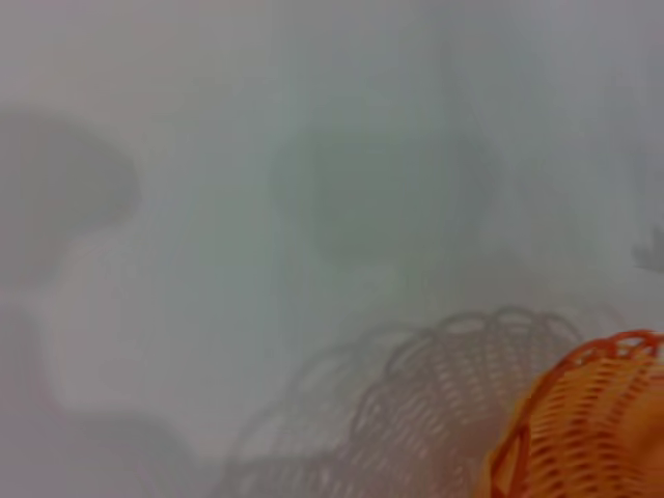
Question: depth of the surface at <79, 358>
Answer: 18.1 centimeters

Question: In terms of distance from the camera, does the surface at <102, 138> exceed the surface at <413, 238>? Write 1 for yes and 0 for no.
Answer: 0

Question: From the camera, how far is the surface at <111, 241>?
Answer: 19.2 centimeters

Question: Compute the norm of the vector from the surface at <413, 238> to the surface at <31, 312>.
Answer: 14.6 centimeters

